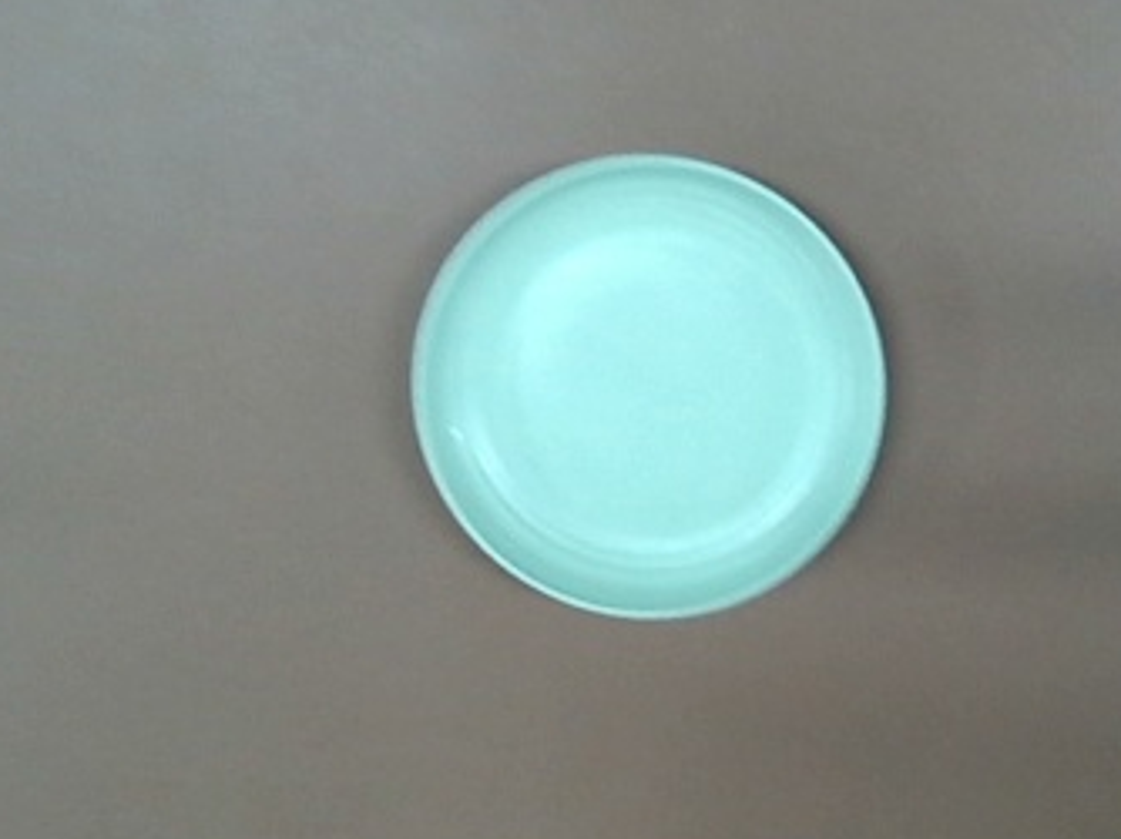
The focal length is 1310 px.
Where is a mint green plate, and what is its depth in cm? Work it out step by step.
Position in the image: (649, 384)
Endpoints: (411, 387), (887, 387)
Apparent size = 887 - 411 = 476 px
Physical size: about 20.3 cm
Distance from the camera = focal length * physical size / apparent size = 1310 * 20.3 / 476 = 55.9 cm
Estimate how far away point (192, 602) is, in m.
0.599
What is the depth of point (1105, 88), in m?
0.558
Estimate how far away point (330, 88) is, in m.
0.550
